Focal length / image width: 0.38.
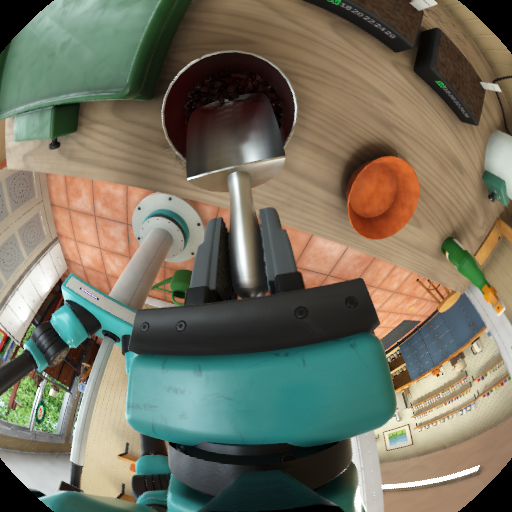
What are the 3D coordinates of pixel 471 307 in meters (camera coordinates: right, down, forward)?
(3.068, 0.733, 1.499)

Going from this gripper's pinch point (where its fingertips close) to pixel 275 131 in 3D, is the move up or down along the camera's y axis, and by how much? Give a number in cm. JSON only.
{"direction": "up", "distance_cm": 8.4}

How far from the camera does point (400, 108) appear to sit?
170mm

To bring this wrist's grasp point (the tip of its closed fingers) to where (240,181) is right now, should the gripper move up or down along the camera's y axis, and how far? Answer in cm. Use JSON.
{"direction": "up", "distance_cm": 3.6}

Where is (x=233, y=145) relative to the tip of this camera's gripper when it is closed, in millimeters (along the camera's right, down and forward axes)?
(-15, -90, 33)

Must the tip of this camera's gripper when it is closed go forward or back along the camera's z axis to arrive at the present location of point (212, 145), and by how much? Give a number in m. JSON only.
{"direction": "forward", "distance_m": 0.029}

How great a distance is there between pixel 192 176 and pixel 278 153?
0.218 ft

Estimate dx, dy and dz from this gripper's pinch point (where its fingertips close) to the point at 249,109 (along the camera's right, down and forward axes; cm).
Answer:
(-0.1, -14.1, 3.7)

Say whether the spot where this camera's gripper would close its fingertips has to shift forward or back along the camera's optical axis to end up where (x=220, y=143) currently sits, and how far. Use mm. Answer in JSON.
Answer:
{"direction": "forward", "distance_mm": 31}

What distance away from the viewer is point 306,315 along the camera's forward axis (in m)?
0.060

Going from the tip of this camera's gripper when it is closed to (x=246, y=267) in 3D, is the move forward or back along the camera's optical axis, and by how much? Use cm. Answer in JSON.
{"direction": "back", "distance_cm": 2.6}

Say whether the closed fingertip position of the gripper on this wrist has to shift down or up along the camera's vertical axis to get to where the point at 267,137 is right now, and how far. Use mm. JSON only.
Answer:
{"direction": "up", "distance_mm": 86}

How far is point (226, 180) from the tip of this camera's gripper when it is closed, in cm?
4.5

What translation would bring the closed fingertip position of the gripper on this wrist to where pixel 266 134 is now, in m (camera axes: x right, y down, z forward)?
(0.015, -0.090, 0.016)

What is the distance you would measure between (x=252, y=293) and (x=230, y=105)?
0.211 m

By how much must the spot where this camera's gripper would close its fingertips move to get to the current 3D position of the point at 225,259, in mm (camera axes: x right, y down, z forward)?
(-11, 16, -25)

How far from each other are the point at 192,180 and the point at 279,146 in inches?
2.69

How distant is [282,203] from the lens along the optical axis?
272 mm

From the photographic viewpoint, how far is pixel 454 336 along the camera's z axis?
1.642 m

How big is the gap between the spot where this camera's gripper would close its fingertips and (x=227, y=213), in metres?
1.119
